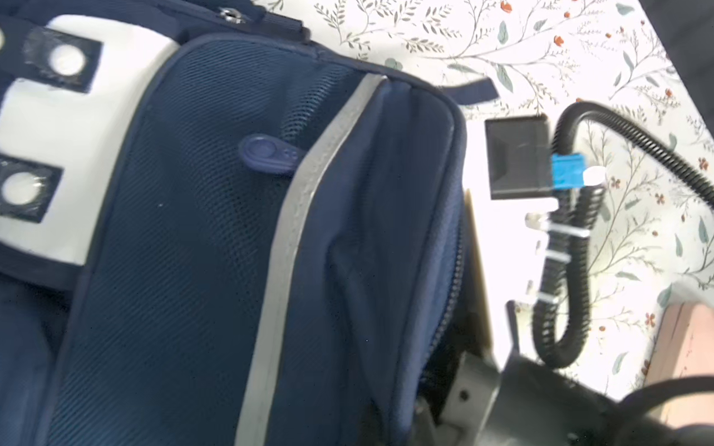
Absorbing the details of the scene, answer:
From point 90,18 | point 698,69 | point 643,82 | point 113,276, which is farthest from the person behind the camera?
point 698,69

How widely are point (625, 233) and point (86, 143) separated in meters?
0.47

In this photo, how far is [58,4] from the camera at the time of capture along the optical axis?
0.22 metres

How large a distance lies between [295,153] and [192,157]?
47mm

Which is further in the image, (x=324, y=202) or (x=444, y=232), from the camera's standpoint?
(x=324, y=202)

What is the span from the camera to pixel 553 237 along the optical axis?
0.16 metres

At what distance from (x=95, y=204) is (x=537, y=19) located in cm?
46.4

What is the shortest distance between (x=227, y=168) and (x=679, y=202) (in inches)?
19.46

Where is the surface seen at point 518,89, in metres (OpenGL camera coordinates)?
(0.180, 0.138, -0.394)

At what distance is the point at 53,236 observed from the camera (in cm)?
18.8

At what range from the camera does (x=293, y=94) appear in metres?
0.20

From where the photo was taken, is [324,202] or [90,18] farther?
[90,18]

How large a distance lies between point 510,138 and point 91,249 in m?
0.19

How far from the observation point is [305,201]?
0.14 meters

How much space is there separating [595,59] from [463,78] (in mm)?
187

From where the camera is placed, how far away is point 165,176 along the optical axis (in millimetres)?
178

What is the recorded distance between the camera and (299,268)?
5.55 inches

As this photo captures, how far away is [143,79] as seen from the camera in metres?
0.20

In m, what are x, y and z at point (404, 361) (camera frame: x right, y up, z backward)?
(0.012, -0.031, -0.090)

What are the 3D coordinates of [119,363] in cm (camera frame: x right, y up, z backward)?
(-8.8, -4.9, -15.3)

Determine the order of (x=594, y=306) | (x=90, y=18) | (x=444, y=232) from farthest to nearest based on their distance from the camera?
(x=594, y=306)
(x=90, y=18)
(x=444, y=232)

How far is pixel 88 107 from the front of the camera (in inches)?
7.91

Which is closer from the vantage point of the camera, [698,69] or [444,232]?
[444,232]
